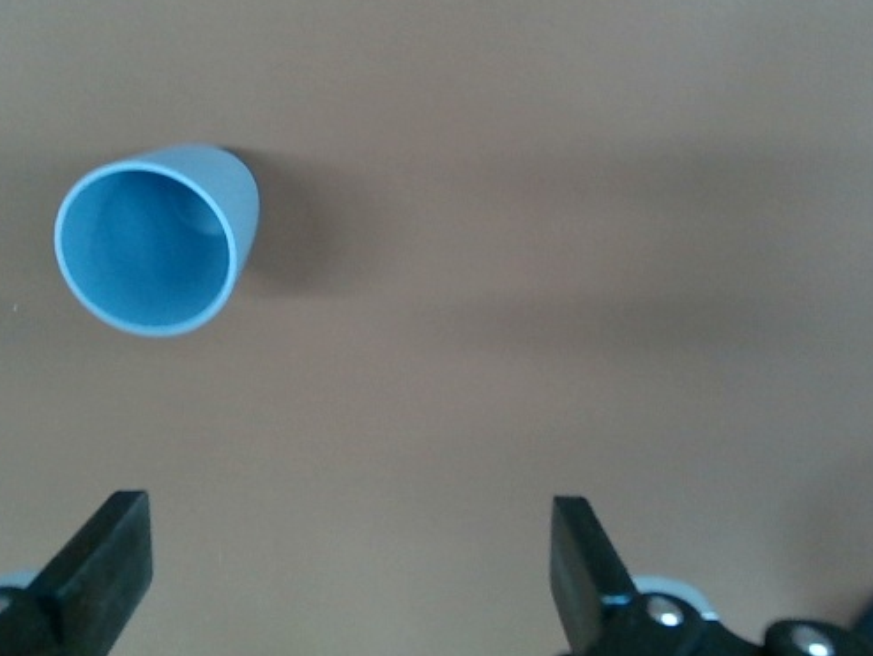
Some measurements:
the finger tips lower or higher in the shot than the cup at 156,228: lower
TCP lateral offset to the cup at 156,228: left by 4.8 inches
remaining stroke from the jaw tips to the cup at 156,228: 8.7 inches
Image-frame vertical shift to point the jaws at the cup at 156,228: up
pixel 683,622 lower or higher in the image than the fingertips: lower
